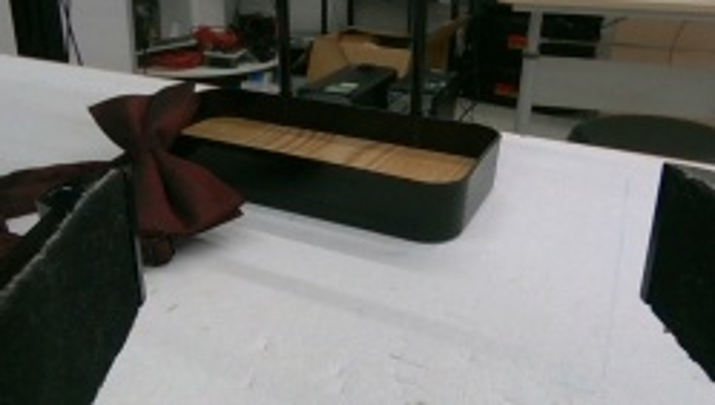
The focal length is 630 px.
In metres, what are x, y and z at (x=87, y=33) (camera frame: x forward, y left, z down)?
(2.459, 1.101, -0.691)

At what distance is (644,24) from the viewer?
2.21m

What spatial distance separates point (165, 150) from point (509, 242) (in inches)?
6.50

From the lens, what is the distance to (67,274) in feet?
0.24

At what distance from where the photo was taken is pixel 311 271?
0.856ft

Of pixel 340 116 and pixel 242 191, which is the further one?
pixel 340 116

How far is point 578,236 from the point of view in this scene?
0.30 meters

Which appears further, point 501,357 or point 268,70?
point 268,70

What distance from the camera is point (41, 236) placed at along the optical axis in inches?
2.77

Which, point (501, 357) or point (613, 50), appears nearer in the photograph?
point (501, 357)

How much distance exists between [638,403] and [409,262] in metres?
0.10

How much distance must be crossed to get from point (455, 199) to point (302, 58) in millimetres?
2520

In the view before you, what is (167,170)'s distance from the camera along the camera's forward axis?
0.908 feet

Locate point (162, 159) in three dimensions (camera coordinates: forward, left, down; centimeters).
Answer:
(28.1, 8.9, -2.0)

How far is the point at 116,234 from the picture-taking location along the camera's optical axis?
0.09m

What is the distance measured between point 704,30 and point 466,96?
0.99 meters

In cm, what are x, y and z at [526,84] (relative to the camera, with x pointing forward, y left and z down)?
(183.2, -49.2, -34.5)

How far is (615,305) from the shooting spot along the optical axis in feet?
0.80

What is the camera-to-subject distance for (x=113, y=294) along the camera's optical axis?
87mm

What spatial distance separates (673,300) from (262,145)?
30.6cm

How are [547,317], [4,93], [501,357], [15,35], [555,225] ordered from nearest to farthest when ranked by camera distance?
[501,357], [547,317], [555,225], [4,93], [15,35]

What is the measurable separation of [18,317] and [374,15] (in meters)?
3.18

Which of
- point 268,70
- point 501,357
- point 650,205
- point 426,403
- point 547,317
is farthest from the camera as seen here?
point 268,70
